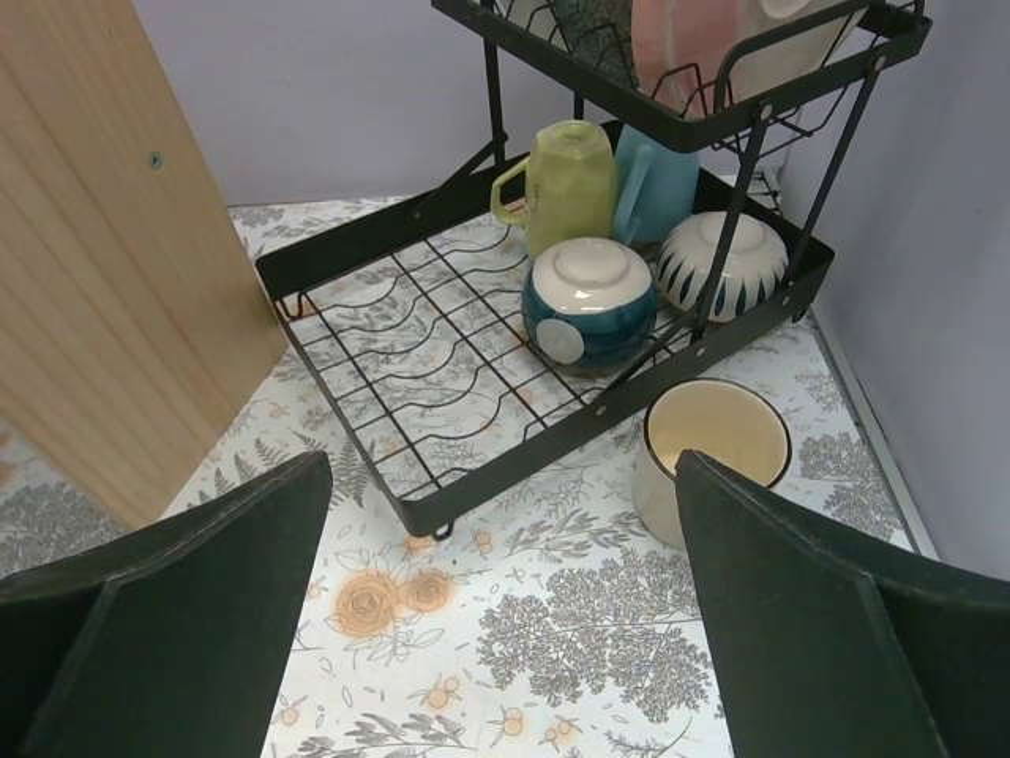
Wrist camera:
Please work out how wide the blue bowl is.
About 105 millimeters.
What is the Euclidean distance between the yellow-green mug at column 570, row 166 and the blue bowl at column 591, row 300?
About 117 millimeters.
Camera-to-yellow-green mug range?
About 497 millimeters.
